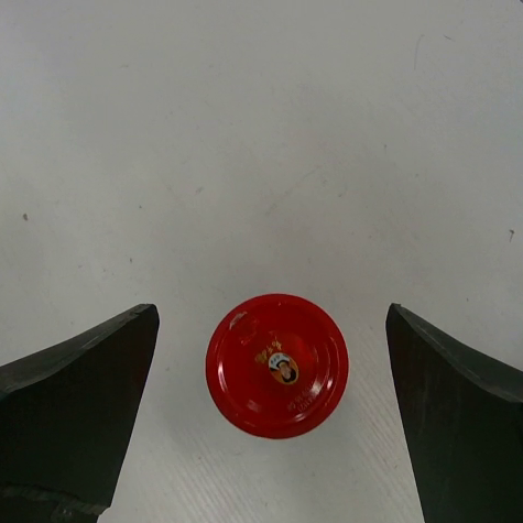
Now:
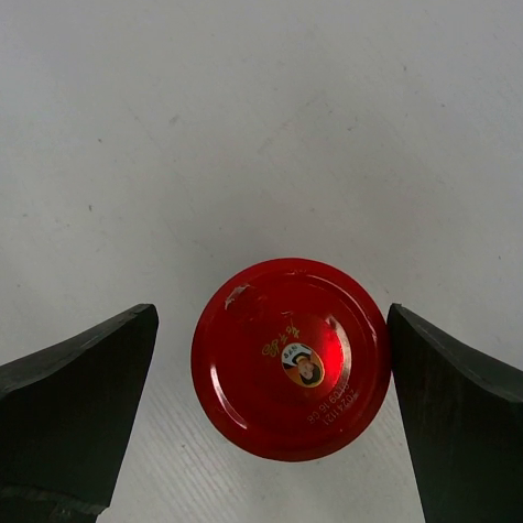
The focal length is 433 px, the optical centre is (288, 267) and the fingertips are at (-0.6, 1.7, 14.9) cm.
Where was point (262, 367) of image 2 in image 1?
[254, 370]
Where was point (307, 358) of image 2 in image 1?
[287, 364]
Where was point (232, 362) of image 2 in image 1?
[233, 367]
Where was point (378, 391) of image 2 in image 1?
[339, 388]
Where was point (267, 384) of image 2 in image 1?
[257, 382]
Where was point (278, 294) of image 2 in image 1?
[266, 318]
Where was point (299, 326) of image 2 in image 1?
[281, 341]
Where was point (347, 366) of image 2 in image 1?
[315, 369]
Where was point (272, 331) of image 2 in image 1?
[262, 345]
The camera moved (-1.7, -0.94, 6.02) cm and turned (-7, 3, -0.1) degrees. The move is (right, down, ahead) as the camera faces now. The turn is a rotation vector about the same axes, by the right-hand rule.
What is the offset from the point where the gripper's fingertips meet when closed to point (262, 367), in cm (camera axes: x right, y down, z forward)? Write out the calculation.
In image 1: (254, 370)
Lens distortion: small
Corrected for the turn = (254, 370) rotated by (7, -3, 0.1) degrees = (232, 316)
Disparity in y = 316 - 367 = -51 px
Pixels from centre = 316 - 267 = 49 px
Depth = (focal length × move down - pixels from centre × move ahead) / disparity = (433 × (-0.94) - 49 × 6.02) / (-51) = (-407.02 - 294.98) / (-51) = -702 / (-51) = 13.8 cm
Right of the camera = (x - centre x) × depth / focal length = (262 - 288) × 13.8 / 433 = -0.8 cm
Down from the camera = (y - centre y) × depth / focal length = (367 - 267) × 13.8 / 433 = 3.2 cm
Offset = (right, down, depth) - fingertips = (-0.8, 3.2, 13.8) - (-0.6, 1.7, 14.9) = (-0.2, 1.5, -1.1) cm
Is that point where the fingertips would close? yes
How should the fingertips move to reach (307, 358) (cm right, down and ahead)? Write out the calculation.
In image 1: (287, 364)
Lens distortion: small
Corrected for the turn = (287, 364) rotated by (7, -3, 0.1) degrees = (264, 310)
Disparity in y = 310 - 358 = -48 px
Pixels from centre = 310 - 267 = 43 px
Depth = (focal length × move down - pixels from centre × move ahead) / disparity = (433 × (-0.94) - 43 × 6.02) / (-48) = (-407.02 - 258.86) / (-48) = -665.88 / (-48) = 13.9 cm
Right of the camera = (x - centre x) × depth / focal length = (307 - 288) × 13.9 / 433 = 0.6 cm
Down from the camera = (y - centre y) × depth / focal length = (358 - 267) × 13.9 / 433 = 2.9 cm
Offset = (right, down, depth) - fingertips = (0.6, 2.9, 13.9) - (-0.6, 1.7, 14.9) = (1.2, 1.2, -1.0) cm
Is that point where the fingertips would close? yes
